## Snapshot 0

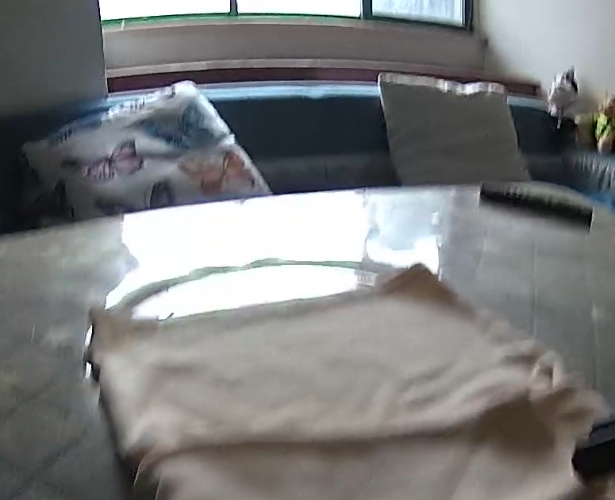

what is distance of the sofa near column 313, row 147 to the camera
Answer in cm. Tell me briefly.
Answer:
211 centimeters from the camera.
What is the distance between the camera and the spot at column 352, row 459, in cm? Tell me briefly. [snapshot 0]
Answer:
Depth: 26 centimeters.
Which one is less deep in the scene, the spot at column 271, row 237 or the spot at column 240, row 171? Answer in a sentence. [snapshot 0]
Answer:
I'd say the spot at column 271, row 237.
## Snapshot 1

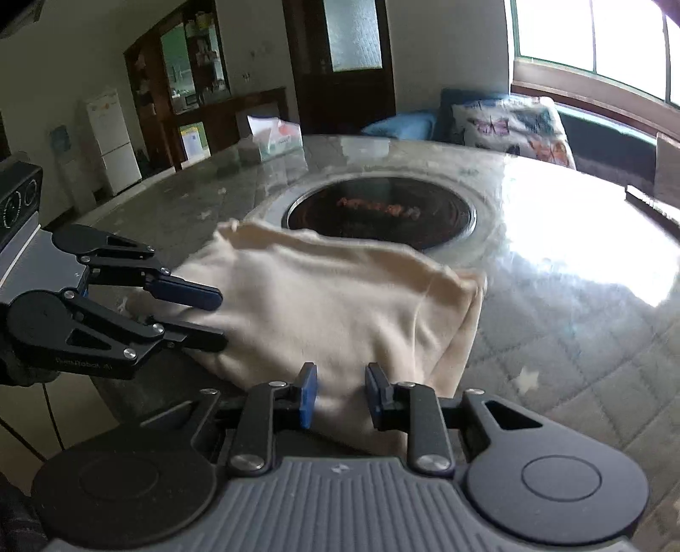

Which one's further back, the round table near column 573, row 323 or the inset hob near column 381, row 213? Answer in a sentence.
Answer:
The inset hob lies farther out.
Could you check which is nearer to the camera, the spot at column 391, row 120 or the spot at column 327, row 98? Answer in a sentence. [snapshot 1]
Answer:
The spot at column 391, row 120 is nearer the lens.
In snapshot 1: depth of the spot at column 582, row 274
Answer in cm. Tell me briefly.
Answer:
Somewhere near 24 centimeters.
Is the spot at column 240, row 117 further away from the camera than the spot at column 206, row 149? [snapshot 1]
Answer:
no
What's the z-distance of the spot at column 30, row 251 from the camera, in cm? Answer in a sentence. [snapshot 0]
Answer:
The depth is 57 centimeters.
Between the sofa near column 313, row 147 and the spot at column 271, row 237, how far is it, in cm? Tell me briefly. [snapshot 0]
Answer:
Just about 155 centimeters.
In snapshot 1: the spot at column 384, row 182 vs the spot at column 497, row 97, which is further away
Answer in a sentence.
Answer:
The spot at column 497, row 97 is deeper.
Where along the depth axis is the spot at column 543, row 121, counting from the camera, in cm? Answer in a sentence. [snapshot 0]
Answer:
It's 243 centimeters away.
